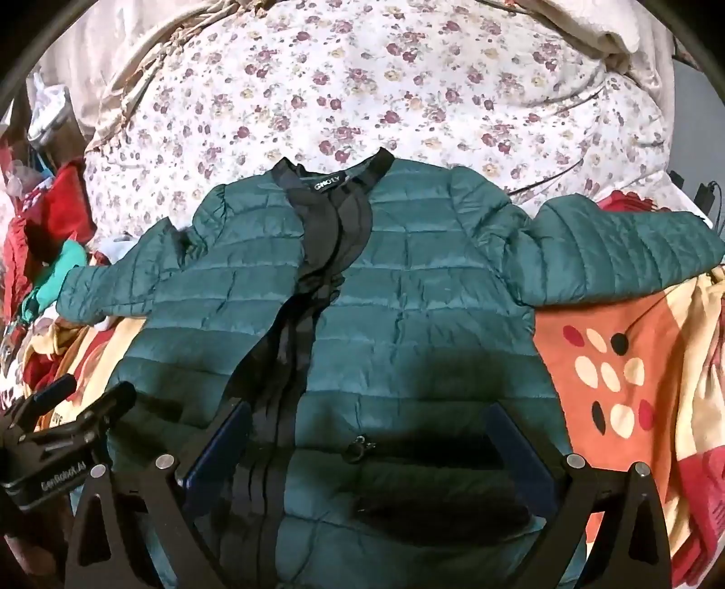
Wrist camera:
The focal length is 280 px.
Query: How far does point (288, 417) lie from the point of view of this shot? In mm, please.
Result: Somewhere near 179 mm.
Query: Between point (422, 556) and point (283, 162), what's closest to the camera?
Result: Point (422, 556) is nearer.
Query: depth from camera for point (445, 358)
In mm, please.
Result: It's 203 mm away.
Query: what depth is point (502, 347) at
In mm, please.
Result: It's about 207 mm away.
Query: Work out how far point (452, 375) is from the camera's viewpoint. In mm, please.
Result: I'd estimate 193 mm.
Query: Measure point (445, 358) to point (283, 162), straight line. In mm, please.
Result: It's about 345 mm.
